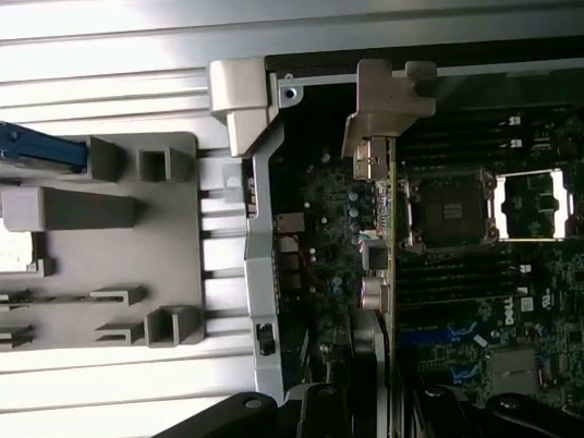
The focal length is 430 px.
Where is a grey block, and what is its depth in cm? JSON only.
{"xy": [170, 325], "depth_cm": 40.6}
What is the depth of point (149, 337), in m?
0.38
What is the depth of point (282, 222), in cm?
37.5
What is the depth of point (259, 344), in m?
0.26
